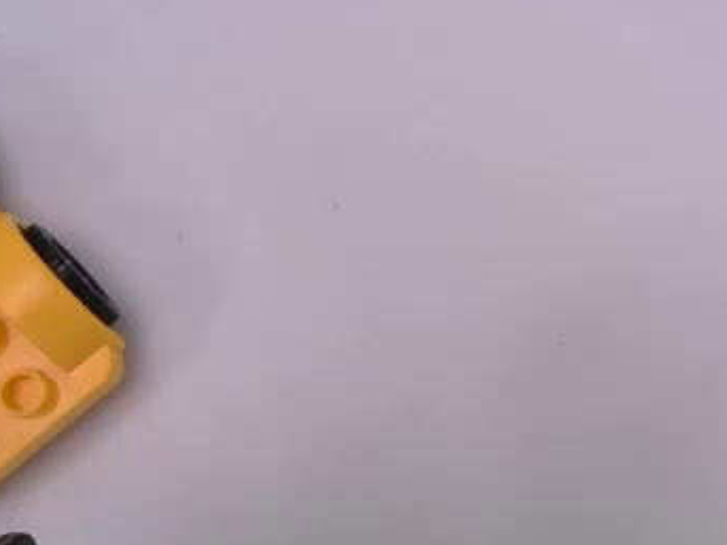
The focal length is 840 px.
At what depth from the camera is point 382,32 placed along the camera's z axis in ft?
0.692

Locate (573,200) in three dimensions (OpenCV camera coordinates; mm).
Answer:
(52, -18, 202)

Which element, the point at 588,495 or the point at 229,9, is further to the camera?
the point at 229,9

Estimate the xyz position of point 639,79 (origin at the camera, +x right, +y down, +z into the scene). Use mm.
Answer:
(72, -50, 210)

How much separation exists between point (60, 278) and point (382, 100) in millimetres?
86

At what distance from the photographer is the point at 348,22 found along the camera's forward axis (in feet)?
0.694

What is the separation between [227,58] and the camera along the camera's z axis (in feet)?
0.684

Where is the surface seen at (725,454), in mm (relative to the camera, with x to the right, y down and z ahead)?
(86, 43, 189)

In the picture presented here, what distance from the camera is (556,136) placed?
0.206 meters

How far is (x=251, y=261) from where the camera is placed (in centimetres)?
19.7

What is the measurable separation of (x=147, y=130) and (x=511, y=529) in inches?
4.96

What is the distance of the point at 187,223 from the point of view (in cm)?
19.9

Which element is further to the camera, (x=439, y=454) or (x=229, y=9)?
(x=229, y=9)

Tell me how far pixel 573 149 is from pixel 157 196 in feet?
0.332

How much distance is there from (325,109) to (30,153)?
6.9cm

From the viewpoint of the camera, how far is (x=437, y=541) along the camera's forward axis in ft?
0.603

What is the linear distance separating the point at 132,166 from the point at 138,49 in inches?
1.18

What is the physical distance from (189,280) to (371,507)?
0.216 feet

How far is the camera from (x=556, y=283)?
7.77 inches

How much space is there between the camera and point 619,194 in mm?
203
